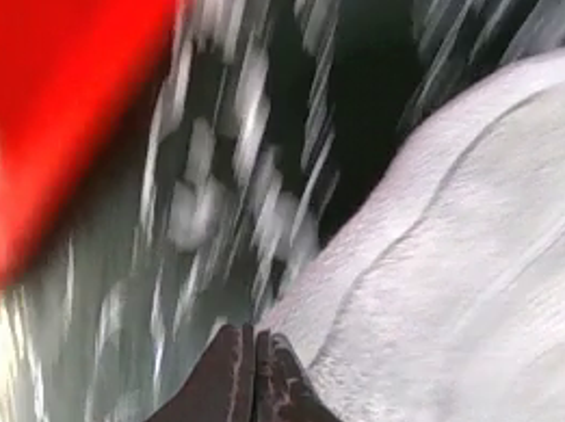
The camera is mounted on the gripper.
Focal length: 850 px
[INFO] the surface at (254, 384) / the surface at (260, 44) distance: 21.0 cm.
[INFO] the surface at (159, 187)–the surface at (321, 172) distance: 5.9 cm.
[INFO] depth reading for the surface at (321, 172): 31.1 cm.
[INFO] which nearer the surface at (254, 384) or the surface at (159, 187): The surface at (254, 384).
[INFO] viewer distance to the surface at (14, 14): 29.6 cm.
[INFO] the surface at (169, 215) depth (from camera): 30.6 cm.
